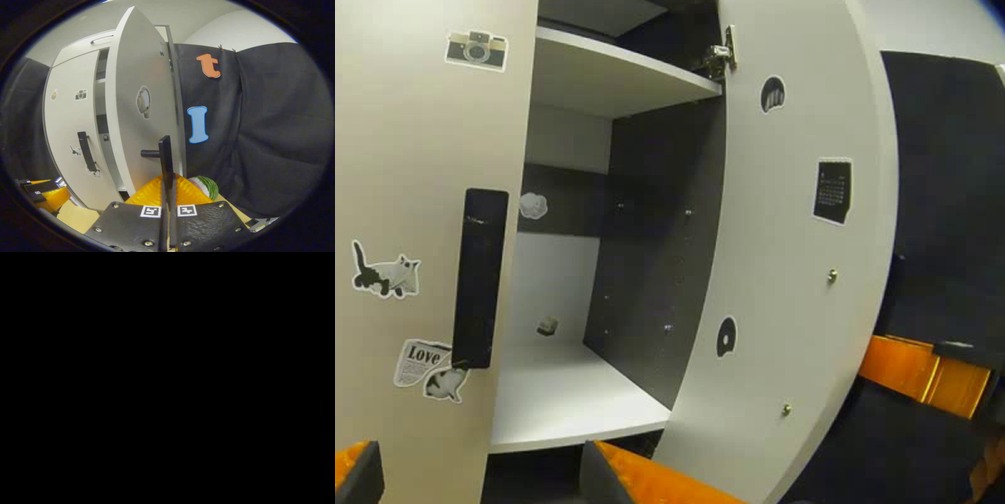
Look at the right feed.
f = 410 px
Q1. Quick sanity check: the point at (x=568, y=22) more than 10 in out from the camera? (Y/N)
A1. Y

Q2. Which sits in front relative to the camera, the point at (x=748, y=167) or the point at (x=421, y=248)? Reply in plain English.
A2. Looking at the point at (x=748, y=167) and the point at (x=421, y=248), what sits nearer the lens is the point at (x=421, y=248).

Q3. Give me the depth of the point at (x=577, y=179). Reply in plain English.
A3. The point at (x=577, y=179) sits 24.3 in from the camera.

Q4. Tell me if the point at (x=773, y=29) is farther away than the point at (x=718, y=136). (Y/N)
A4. N

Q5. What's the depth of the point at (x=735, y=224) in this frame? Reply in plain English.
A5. The camera is separated from the point at (x=735, y=224) by 16.6 in.

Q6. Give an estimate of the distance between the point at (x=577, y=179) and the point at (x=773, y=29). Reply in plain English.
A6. The Euclidean distance from the point at (x=577, y=179) to the point at (x=773, y=29) measures 15.8 in.

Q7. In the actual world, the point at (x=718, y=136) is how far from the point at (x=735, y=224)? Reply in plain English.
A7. The segment joining the point at (x=718, y=136) and the point at (x=735, y=224) has a length of 4.5 in.

